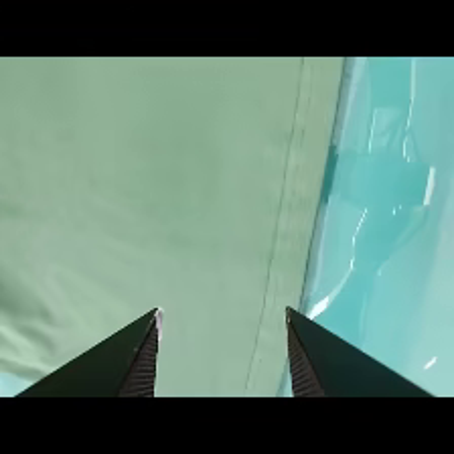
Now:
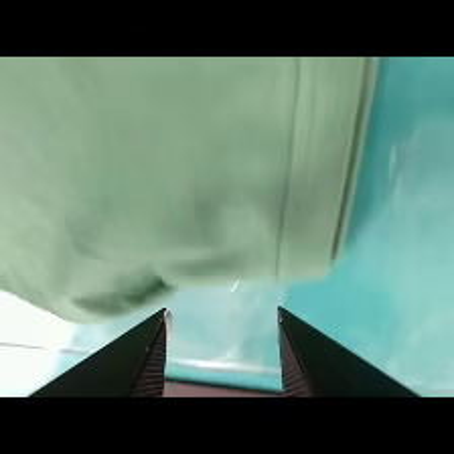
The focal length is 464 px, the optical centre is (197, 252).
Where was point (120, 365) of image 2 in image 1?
on the gripper
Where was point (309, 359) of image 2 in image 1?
on the gripper
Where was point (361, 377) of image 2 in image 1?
on the gripper
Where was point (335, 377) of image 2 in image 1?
on the gripper
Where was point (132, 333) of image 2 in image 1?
on the gripper
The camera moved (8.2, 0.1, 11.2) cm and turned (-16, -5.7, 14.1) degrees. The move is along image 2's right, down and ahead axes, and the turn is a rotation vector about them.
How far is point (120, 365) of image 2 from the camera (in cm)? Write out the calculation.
Same point in image 1: it moves with the camera, so can't triangulate
Depth by eye: about 11.9 cm
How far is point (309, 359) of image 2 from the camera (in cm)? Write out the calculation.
Same point in image 1: it moves with the camera, so can't triangulate
Depth by eye: about 13.4 cm
